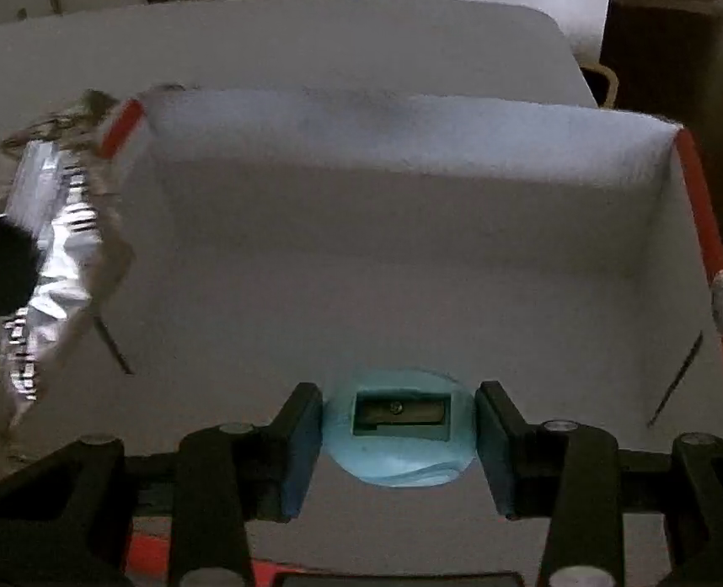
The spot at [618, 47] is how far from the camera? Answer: 74.1in
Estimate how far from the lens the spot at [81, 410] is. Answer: 10.5in
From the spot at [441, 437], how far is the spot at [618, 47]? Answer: 84.0in
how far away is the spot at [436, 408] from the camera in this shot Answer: 4.9in
